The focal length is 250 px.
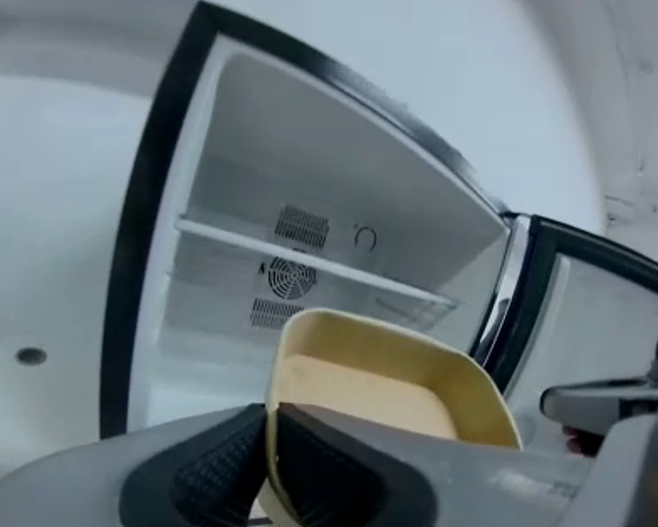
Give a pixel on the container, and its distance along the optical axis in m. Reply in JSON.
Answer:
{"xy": [386, 391], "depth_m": 0.166}

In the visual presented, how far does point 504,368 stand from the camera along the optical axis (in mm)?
277

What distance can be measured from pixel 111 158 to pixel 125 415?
513 mm

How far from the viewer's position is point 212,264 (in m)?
0.33

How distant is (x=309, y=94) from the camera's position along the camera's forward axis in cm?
16.2

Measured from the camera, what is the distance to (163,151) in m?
0.12

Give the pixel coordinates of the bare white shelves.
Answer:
(313, 274)

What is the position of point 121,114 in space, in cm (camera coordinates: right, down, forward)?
(-40.7, -32.1, 37.4)

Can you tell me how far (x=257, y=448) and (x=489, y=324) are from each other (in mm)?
328

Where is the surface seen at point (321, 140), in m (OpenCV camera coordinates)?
(-0.004, -0.113, 0.222)

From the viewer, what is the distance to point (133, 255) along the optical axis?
0.12m

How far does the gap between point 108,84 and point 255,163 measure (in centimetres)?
42.2

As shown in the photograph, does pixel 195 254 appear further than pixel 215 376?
No

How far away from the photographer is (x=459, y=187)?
0.24 metres

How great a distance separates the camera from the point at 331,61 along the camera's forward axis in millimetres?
155

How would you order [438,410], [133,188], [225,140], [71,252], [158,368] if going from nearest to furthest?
1. [133,188]
2. [438,410]
3. [225,140]
4. [158,368]
5. [71,252]

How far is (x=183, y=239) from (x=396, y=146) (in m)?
0.28

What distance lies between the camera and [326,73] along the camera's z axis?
155 millimetres

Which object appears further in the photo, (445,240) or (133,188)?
(445,240)
